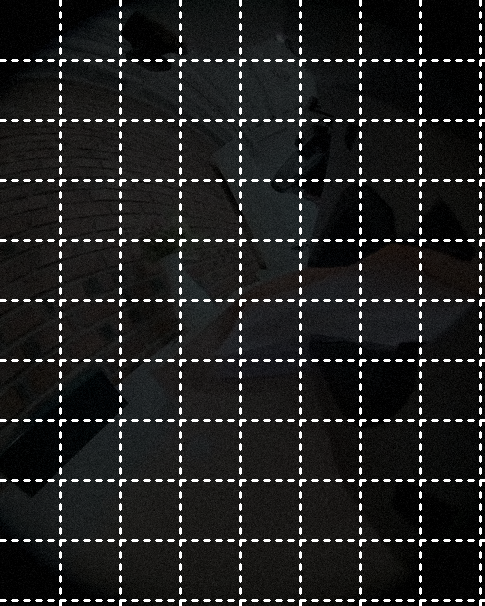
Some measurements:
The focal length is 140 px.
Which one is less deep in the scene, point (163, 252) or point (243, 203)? point (163, 252)
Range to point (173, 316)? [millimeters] 452
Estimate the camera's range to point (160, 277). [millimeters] 444
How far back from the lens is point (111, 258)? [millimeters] 315
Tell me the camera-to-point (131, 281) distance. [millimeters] 356
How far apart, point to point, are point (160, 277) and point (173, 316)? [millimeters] 139
